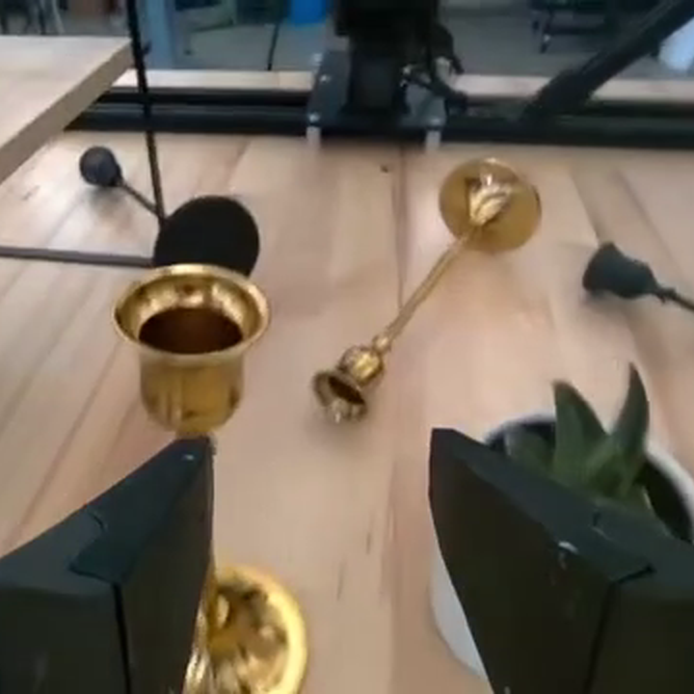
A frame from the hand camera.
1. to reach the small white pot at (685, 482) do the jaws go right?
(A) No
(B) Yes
(B) Yes
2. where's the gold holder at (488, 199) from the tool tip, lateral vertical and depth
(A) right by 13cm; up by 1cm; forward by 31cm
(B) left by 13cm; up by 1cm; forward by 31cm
(A) right by 13cm; up by 1cm; forward by 31cm
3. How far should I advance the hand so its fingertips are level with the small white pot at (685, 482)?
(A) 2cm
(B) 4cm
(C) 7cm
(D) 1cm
(C) 7cm
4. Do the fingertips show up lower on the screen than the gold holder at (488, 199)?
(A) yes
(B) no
(A) yes
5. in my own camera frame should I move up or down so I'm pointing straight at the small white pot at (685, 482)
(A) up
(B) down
(B) down
